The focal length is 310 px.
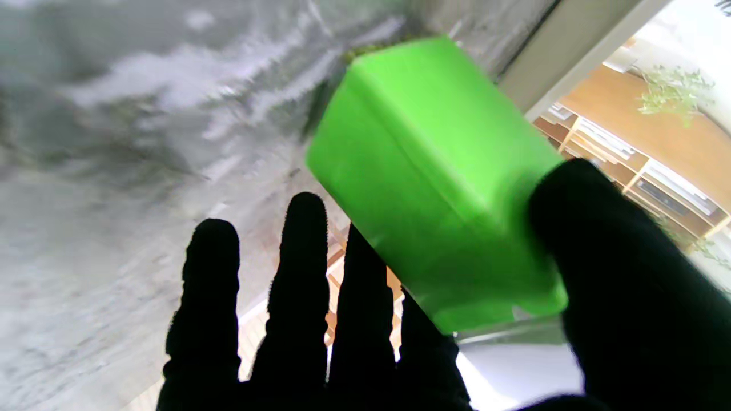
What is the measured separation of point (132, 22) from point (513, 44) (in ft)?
0.81

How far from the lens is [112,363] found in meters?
0.22

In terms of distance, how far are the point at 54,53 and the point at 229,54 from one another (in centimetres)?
3.3

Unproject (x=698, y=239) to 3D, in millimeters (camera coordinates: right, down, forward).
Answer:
(499, 46, 447)

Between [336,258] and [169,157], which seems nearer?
[169,157]

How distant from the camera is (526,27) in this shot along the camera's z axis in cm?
21.3

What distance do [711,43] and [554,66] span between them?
75.9cm

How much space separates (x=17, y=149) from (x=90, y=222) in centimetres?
3.6

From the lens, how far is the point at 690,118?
54.2cm

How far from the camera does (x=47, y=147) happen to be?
0.205ft

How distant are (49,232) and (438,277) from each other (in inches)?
4.45

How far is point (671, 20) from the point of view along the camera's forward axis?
659 millimetres

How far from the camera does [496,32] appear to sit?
0.608 feet

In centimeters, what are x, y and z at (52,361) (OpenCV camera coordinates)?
(-14.8, 7.4, 14.8)

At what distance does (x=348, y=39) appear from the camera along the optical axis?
0.10m

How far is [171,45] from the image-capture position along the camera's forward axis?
6.3 centimetres

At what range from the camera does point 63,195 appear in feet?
0.24

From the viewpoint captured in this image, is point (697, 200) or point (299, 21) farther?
point (697, 200)

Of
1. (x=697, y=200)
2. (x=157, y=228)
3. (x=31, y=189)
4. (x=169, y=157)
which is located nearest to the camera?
(x=31, y=189)

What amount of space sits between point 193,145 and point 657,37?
93.2 cm

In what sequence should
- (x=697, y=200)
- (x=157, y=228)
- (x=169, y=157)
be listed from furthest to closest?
1. (x=697, y=200)
2. (x=157, y=228)
3. (x=169, y=157)

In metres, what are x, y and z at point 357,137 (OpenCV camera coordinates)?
(0.000, -0.023, 0.100)

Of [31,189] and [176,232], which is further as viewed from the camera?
[176,232]
